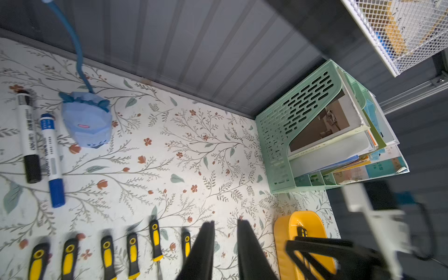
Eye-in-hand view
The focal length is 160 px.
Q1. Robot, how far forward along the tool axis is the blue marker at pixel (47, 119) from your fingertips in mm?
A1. 176 millimetres

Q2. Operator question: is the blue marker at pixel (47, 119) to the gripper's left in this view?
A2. yes

